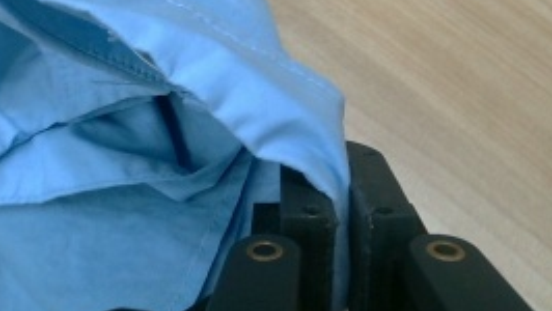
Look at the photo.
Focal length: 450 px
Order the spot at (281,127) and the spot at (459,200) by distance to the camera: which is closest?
The spot at (281,127).

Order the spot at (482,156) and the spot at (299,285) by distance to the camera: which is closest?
The spot at (299,285).

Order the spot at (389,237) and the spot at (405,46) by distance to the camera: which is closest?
The spot at (389,237).

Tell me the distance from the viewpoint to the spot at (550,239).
Approx. 15.9 centimetres.

